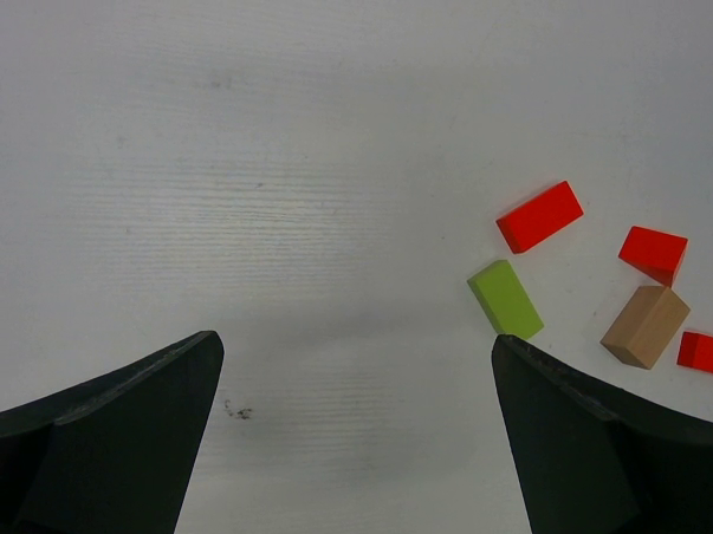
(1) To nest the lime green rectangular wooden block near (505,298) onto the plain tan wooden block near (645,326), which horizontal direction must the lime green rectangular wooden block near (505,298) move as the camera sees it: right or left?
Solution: right
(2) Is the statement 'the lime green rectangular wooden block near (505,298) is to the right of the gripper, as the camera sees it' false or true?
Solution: true
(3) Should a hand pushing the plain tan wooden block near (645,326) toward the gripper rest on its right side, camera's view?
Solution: yes
